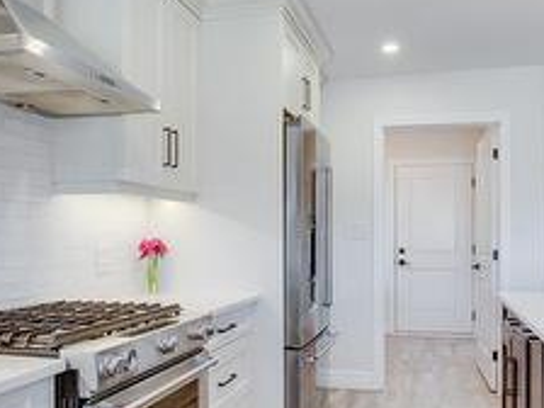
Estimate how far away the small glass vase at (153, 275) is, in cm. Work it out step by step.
Endpoints: (153, 257), (153, 295)
Actual size: about 19.6 cm
Size in the image = 295 - 257 = 38 px
Focal length: about 590 px
Depth = focal length * actual size / size in the image = 590 * 19.6 / 38 = 304.3 cm
